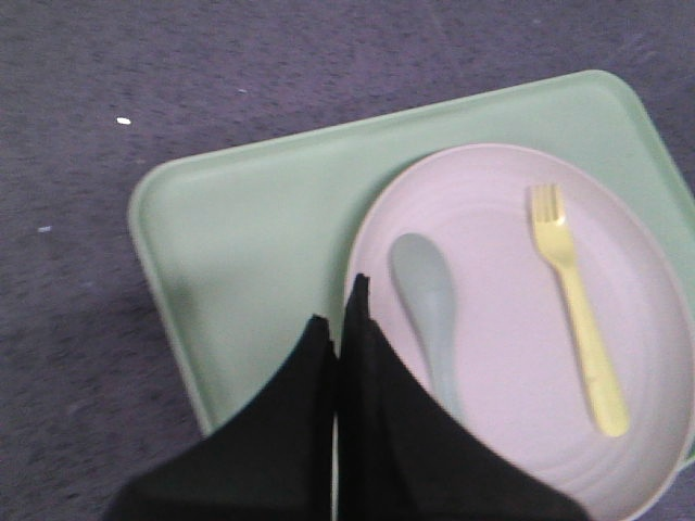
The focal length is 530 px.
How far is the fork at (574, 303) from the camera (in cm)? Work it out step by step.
Actual size ≈ 15.9 cm
Edges: (538, 186), (615, 436)
Apparent size = sqrt((615 - 538)^2 + (436 - 186)^2) = 262 px
Depth = focal length * actual size / apparent size = 530 * 15.9 / 262 = 32.2 cm
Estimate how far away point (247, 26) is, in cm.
34.1
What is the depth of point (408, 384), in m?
0.089
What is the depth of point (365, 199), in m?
0.325
